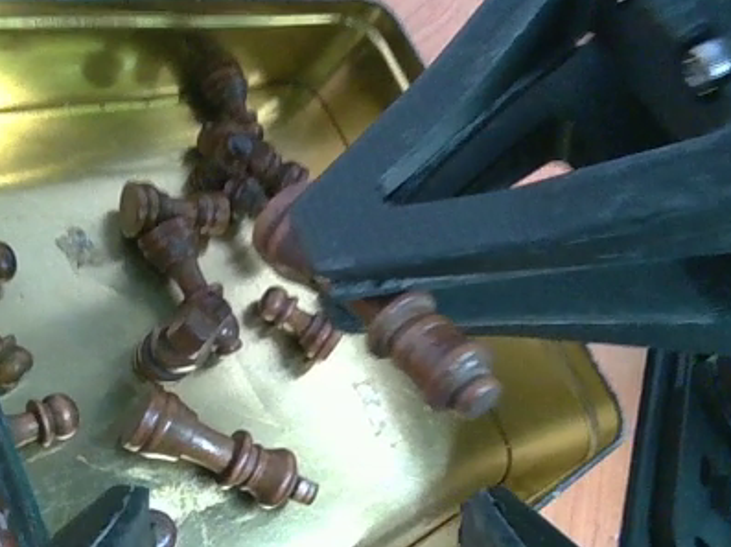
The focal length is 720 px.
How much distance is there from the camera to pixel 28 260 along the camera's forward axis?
0.193m

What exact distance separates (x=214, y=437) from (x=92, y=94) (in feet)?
0.381

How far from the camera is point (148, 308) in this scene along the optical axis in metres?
0.208

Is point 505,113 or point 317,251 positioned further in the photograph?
point 505,113

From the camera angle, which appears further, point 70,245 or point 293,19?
point 293,19

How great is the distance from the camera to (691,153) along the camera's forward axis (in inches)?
3.83

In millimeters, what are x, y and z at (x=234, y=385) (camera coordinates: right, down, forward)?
(-39, 34, 214)

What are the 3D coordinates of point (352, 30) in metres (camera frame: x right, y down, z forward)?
(-0.005, -0.087, 0.258)

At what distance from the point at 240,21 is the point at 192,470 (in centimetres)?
13.8

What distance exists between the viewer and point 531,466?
0.806 ft

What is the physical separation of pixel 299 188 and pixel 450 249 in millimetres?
32

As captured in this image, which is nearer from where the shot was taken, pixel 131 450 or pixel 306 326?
pixel 131 450

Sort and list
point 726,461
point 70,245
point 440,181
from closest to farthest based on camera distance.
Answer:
1. point 440,181
2. point 70,245
3. point 726,461

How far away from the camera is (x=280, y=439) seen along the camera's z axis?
21.5cm

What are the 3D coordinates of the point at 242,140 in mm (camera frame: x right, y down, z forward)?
(-39, -42, 225)

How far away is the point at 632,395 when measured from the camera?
1.073 feet

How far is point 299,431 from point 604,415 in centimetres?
9.5

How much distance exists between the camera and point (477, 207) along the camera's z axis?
10.7cm

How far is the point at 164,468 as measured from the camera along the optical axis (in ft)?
0.625

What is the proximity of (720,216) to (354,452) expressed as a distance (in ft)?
0.506

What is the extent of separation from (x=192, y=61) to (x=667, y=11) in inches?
6.52

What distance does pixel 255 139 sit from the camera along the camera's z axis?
241 millimetres

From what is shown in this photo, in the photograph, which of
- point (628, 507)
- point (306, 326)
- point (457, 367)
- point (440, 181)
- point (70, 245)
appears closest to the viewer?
point (457, 367)
